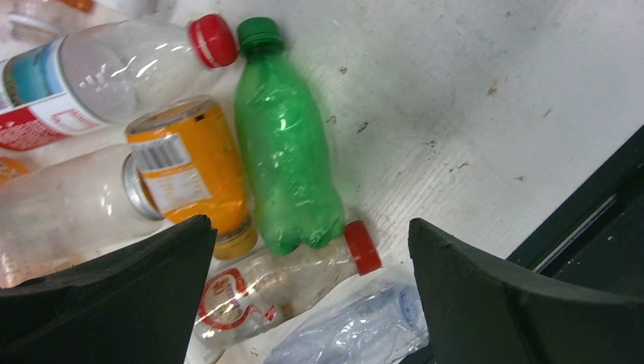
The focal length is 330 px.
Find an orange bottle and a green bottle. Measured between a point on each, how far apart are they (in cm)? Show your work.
Orange bottle: pixel (180, 138), depth ≈ 19.3 cm
Green bottle: pixel (280, 128), depth ≈ 20.6 cm
Difference in the image plane ≈ 5.8 cm
Depth difference = 20.6 - 19.3 = 1.3 cm
Distance = √(difference in the image plane² + depth difference²) = √(5.8² + 1.3²) = 5.9 cm
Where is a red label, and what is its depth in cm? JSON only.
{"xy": [25, 133], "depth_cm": 23.0}
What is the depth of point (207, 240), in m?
0.142
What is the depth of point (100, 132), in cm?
27.9
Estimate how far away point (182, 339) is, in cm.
11.8
